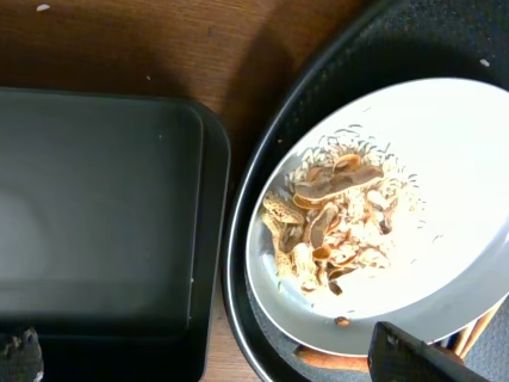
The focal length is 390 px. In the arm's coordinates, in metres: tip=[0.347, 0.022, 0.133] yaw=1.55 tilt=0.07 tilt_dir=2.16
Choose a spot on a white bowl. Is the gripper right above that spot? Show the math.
White bowl: pixel (465, 134)
Spot straight below the gripper: (193, 167)
Offset right in the picture ≈ 0.157 m
Offset up in the picture ≈ 0.020 m
Picture right, in the arm's axes = (cos(yaw), sin(yaw)) = (cos(1.55), sin(1.55)) = (0.021, 1.000)
Picture up, in the arm's axes = (-sin(yaw), cos(yaw)) = (-1.000, 0.021)
Move = offset right × picture right + offset up × picture up = 0.157 × (0.021, 1.000) + 0.020 × (-1.000, 0.021) = (-0.017, 0.157) m
Target = tip + move = (0.347, 0.022) + (-0.017, 0.157) = (0.330, 0.179) m
Length of the move = √((-0.017)² + 0.157²) = 0.158 m
Lined up (within 0.02 m)? 0.158 ≥ 0.02, so no
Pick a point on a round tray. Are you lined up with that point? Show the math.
Round tray: pixel (506, 39)
Spot straight below the gripper: (193, 167)
Offset right in the picture ≈ 0.169 m
Offset up in the picture ≈ 0.070 m
Picture right, in the arm's axes = (cos(yaw), sin(yaw)) = (cos(1.55), sin(1.55)) = (0.021, 1.000)
Picture up, in the arm's axes = (-sin(yaw), cos(yaw)) = (-1.000, 0.021)
Move = offset right × picture right + offset up × picture up = 0.169 × (0.021, 1.000) + 0.070 × (-1.000, 0.021) = (-0.066, 0.170) m
Target = tip + move = (0.347, 0.022) + (-0.066, 0.170) = (0.281, 0.192) m
Length of the move = √((-0.066)² + 0.170²) = 0.182 m
Lined up (within 0.02 m)? 0.182 ≥ 0.02, so no
